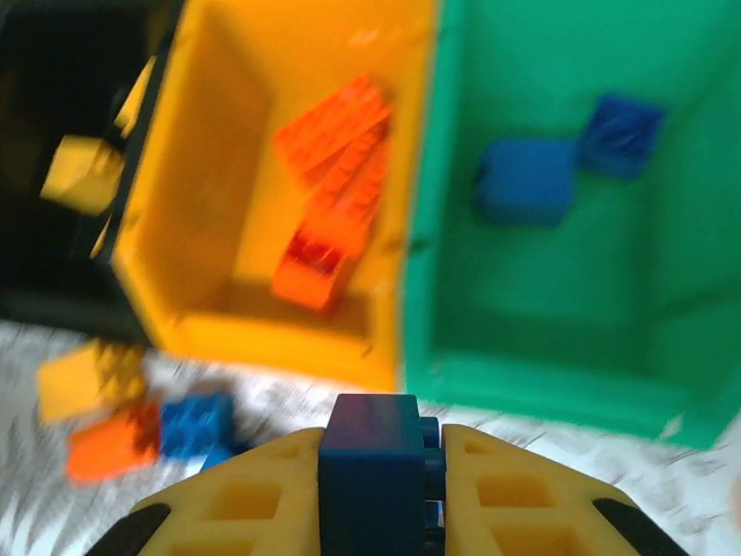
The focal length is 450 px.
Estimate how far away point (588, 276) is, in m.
0.22
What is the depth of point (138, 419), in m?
0.23
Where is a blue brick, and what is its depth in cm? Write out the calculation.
Location: (371, 452)
Edge pixels: (318, 474), (425, 474)
Apparent size = 425 - 318 = 107 px
True size ≈ 1.7 cm
Depth = focal length × true size / apparent size = 450 × 1.7 / 107 = 7.1 cm
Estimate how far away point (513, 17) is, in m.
0.20
